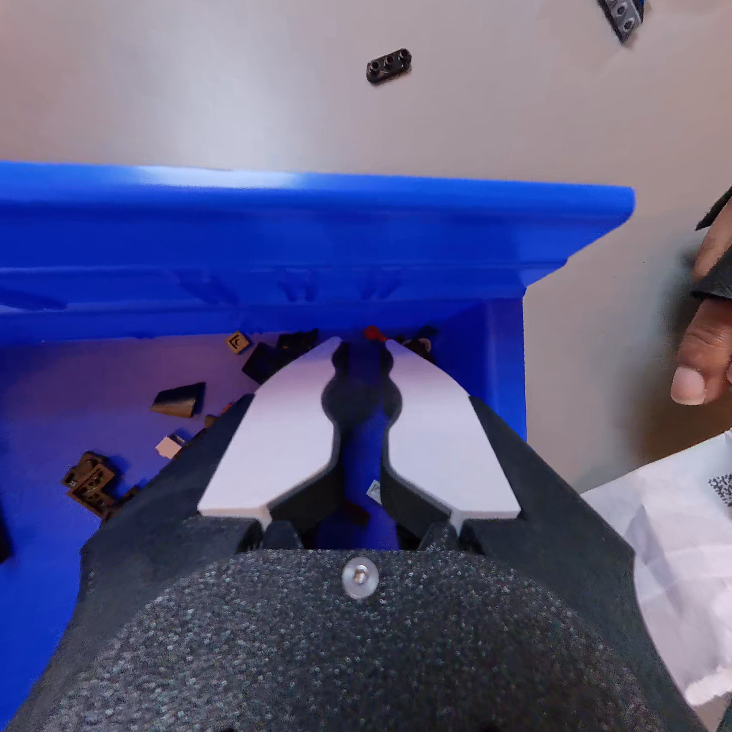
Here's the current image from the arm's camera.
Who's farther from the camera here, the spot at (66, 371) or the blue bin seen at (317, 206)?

The spot at (66, 371)

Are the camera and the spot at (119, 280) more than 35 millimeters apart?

Yes

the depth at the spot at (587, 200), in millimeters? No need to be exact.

58 millimeters

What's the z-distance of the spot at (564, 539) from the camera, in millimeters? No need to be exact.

58 millimeters

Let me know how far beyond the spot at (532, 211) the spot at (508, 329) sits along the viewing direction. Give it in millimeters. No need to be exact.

55 millimeters

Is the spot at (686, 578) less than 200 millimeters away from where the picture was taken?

Yes

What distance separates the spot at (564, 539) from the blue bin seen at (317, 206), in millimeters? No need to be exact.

76 millimeters

